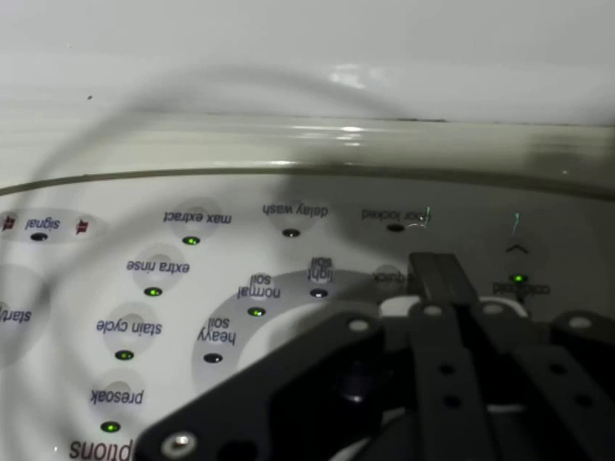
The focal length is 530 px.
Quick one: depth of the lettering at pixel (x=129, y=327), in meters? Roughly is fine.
0.18 meters

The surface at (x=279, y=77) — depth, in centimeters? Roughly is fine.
20 centimeters

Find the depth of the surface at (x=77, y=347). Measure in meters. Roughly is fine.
0.18 meters

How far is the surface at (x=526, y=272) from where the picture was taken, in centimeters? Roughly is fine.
18 centimeters

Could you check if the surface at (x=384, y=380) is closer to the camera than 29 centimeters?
Yes

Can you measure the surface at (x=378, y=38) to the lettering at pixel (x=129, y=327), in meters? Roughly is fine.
0.13 meters

